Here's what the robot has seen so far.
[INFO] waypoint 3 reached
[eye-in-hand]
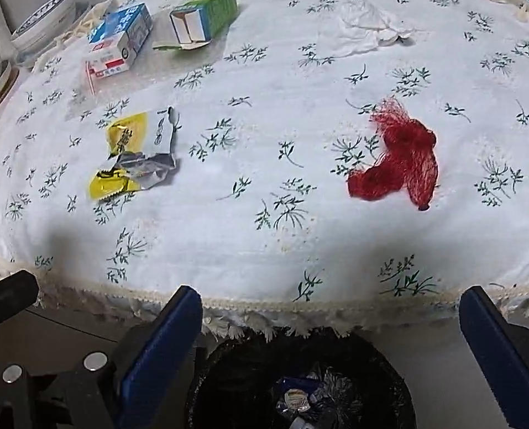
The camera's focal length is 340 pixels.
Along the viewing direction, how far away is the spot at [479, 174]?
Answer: 8.3 inches
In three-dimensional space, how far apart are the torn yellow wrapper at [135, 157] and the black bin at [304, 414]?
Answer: 20.9 inches
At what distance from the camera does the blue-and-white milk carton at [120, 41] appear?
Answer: 13.8 inches
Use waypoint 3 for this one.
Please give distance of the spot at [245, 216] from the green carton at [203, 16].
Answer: 9.5 inches
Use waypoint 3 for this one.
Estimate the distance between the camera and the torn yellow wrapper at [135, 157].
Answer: 9.6 inches
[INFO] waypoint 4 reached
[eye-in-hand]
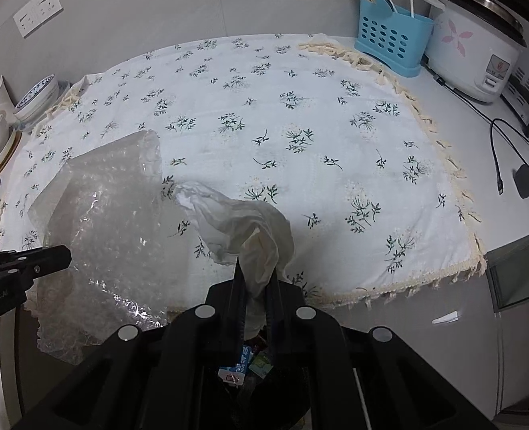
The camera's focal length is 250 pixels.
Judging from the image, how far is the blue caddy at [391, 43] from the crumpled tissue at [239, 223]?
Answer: 19.6 inches
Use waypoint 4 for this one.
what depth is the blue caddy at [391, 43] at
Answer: 14.0 inches
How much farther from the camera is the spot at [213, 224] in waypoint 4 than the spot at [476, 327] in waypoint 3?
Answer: 1.5 inches
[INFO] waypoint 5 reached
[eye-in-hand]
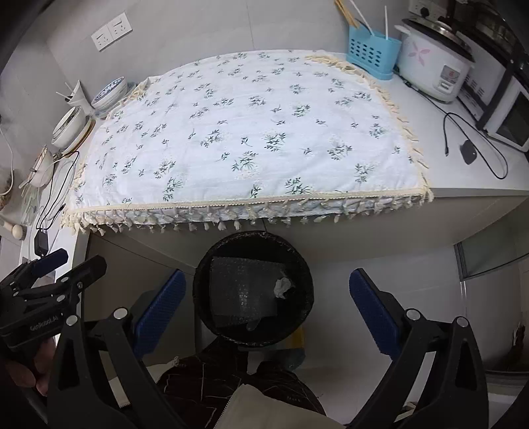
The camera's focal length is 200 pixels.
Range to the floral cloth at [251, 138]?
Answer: 13.5 inches
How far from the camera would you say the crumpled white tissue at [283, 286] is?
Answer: 22.3 inches
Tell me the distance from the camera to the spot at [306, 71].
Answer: 17.3 inches
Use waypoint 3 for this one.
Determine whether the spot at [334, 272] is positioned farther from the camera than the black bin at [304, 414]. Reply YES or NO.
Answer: NO
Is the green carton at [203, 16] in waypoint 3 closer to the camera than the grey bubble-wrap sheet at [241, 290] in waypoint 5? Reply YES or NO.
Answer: YES
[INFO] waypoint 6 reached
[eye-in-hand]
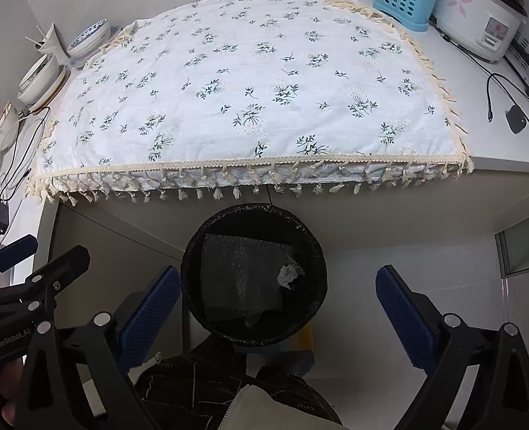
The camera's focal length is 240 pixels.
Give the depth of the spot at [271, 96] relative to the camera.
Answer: 12.5 inches
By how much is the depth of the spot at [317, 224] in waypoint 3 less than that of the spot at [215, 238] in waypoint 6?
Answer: 11.1 inches
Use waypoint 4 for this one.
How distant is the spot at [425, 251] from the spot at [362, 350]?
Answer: 8.3 inches
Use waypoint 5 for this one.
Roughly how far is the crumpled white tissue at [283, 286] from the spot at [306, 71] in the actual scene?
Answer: 23.9 inches
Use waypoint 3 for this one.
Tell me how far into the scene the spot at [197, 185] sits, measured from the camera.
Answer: 10.5 inches
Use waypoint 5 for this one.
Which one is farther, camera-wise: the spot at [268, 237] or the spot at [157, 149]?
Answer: the spot at [268, 237]
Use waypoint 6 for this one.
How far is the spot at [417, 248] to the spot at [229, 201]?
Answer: 38.2 inches
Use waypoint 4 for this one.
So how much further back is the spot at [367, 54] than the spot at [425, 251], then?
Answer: 7.9 inches
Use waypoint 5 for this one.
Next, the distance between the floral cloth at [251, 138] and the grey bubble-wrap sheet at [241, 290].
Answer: 15.1 inches
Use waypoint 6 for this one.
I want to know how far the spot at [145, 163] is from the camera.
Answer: 12.0 inches
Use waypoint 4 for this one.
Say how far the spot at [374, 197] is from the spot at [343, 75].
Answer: 10.0 inches
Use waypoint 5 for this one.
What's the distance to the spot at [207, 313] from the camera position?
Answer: 17.2 inches
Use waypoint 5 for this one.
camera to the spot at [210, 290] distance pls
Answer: 18.7 inches
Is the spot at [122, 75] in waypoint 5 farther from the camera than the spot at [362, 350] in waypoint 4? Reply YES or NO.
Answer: YES
